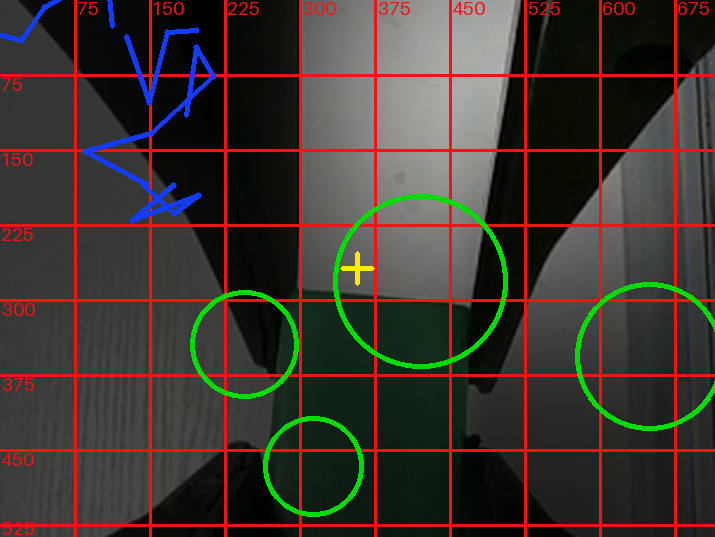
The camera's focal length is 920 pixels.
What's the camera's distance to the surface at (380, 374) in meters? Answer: 0.141m.
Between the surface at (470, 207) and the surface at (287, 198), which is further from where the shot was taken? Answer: The surface at (470, 207).
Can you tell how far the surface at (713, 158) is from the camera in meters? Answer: 0.438m.
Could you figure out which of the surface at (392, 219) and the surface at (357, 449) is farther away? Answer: The surface at (392, 219).
